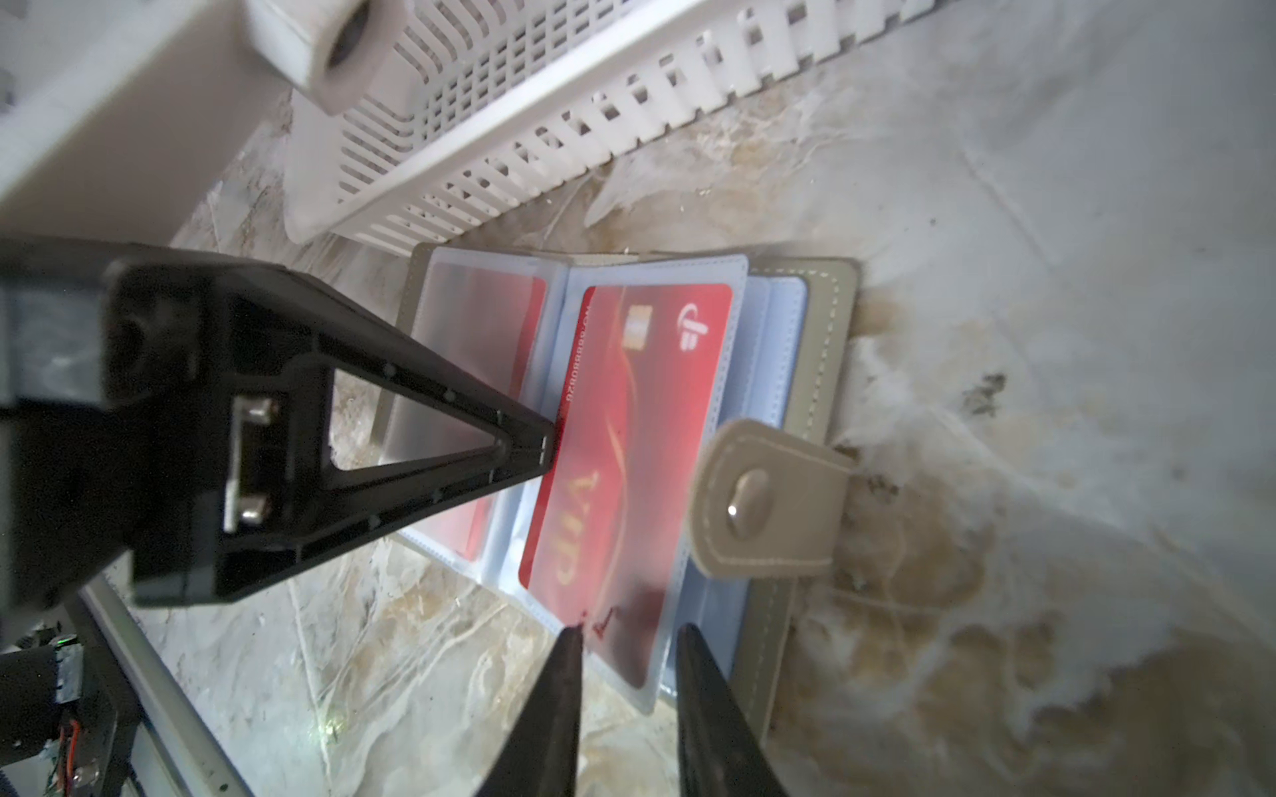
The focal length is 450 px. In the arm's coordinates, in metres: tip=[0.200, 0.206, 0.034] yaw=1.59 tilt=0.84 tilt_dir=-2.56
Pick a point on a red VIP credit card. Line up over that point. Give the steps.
Red VIP credit card: pixel (600, 552)
Where the gripper would land: (639, 646)
Error right in the picture ≈ -0.013 m
Error up in the picture ≈ 0.017 m
Picture right, in the arm's axes = (cos(yaw), sin(yaw)) = (cos(1.59), sin(1.59)) = (-0.019, 1.000)
Picture up, in the arm's axes = (-sin(yaw), cos(yaw)) = (-1.000, -0.019)
Move = error right × picture right + error up × picture up = -0.013 × (-0.019, 1.000) + 0.017 × (-1.000, -0.019) = (-0.017, -0.013) m
Target = tip + move = (0.200, 0.206) + (-0.017, -0.013) = (0.183, 0.193) m
Distance to move = √((-0.017)² + (-0.013)²) = 0.021 m
Lined up to begin with (within 0.02 m)? 0.021 ≥ 0.02, so no
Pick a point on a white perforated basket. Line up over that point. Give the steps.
White perforated basket: pixel (462, 92)
Where the gripper would land: (639, 646)
Error right in the picture ≈ -0.089 m
Error up in the picture ≈ 0.185 m
Picture right, in the arm's axes = (cos(yaw), sin(yaw)) = (cos(1.59), sin(1.59)) = (-0.019, 1.000)
Picture up, in the arm's axes = (-sin(yaw), cos(yaw)) = (-1.000, -0.019)
Move = error right × picture right + error up × picture up = -0.089 × (-0.019, 1.000) + 0.185 × (-1.000, -0.019) = (-0.183, -0.093) m
Target = tip + move = (0.200, 0.206) + (-0.183, -0.093) = (0.017, 0.113) m
Distance to move = √((-0.183)² + (-0.093)²) = 0.205 m
Lined up to begin with (within 0.02 m)? 0.205 ≥ 0.02, so no
